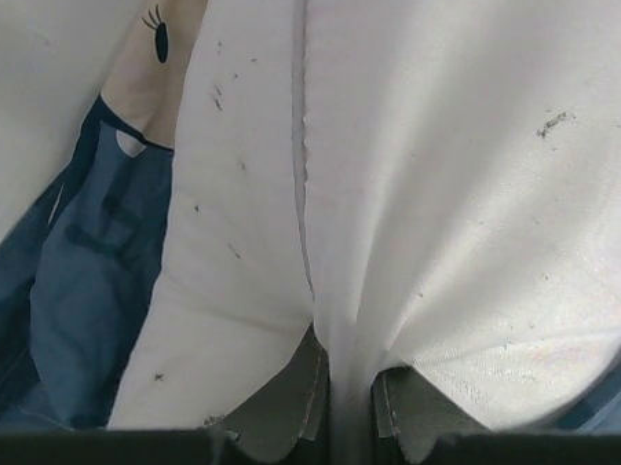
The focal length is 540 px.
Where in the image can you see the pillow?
[467,205]

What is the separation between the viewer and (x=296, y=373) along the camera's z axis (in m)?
0.101

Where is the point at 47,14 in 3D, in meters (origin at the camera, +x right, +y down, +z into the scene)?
(-0.126, -0.104, 0.274)

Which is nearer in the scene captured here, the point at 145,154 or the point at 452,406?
the point at 452,406

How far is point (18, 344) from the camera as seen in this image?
0.937 feet

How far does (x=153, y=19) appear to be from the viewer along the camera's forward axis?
29.3cm

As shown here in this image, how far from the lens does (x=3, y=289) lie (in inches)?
11.22

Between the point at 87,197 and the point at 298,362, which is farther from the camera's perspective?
the point at 87,197

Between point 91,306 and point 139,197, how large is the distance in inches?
2.41

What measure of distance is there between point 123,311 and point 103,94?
0.368 ft

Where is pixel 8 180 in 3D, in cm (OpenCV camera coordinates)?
(-15.3, -2.6, 28.7)

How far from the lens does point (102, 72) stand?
29.2cm

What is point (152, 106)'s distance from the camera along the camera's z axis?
0.295 meters

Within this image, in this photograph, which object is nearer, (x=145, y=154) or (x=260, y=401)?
(x=260, y=401)

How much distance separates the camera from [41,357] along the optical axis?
27.9 centimetres

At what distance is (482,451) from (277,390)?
66mm

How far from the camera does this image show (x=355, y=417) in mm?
103
